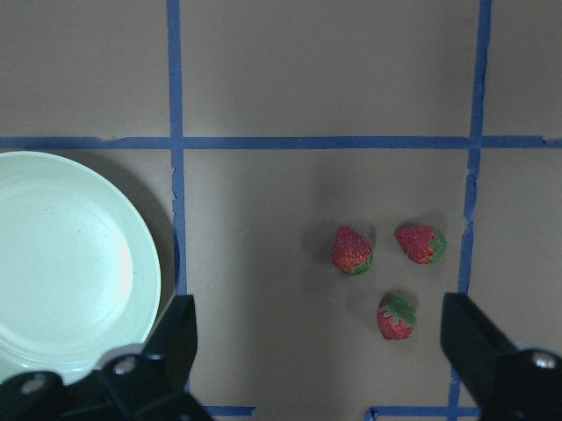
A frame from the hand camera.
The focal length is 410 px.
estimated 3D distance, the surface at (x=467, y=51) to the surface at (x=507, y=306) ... 213 millimeters
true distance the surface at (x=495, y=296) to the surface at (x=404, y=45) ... 221 millimeters
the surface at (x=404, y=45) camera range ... 315 millimeters
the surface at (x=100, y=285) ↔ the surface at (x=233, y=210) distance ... 126 millimeters
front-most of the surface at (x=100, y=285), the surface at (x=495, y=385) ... the surface at (x=495, y=385)
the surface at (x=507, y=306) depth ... 348 millimeters
